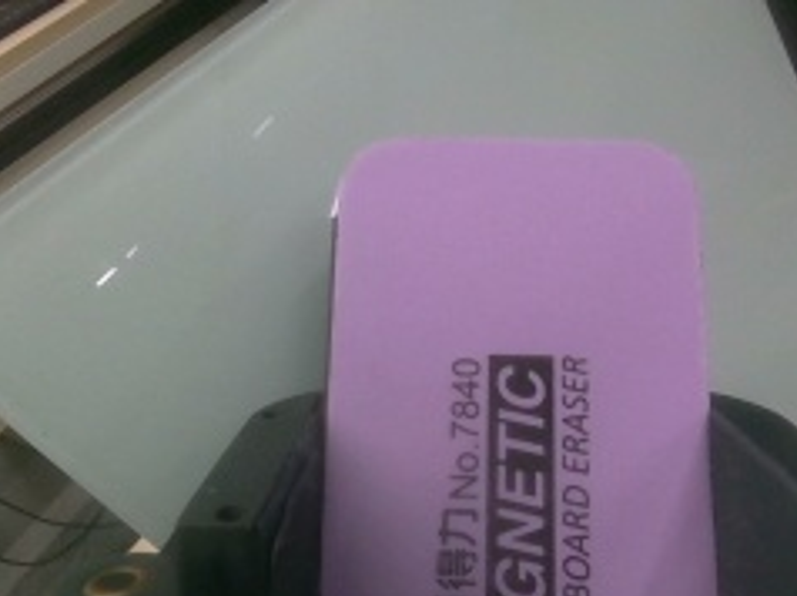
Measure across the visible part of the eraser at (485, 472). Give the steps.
True size ≈ 4.3 cm
Edge pixels: (326, 472), (704, 472)
Size in the image = 704 - 326 = 378 px
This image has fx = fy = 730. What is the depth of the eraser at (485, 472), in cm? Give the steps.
Distance = focal length · true size / size in the image = 730 · 4.3 / 378 = 8.3 cm
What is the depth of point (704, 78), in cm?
19.4
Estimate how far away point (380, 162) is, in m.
0.087
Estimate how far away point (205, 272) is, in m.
0.111
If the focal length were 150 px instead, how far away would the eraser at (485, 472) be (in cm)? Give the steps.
Distance = focal length · true size / size in the image = 150 · 4.3 / 378 = 1.7 cm
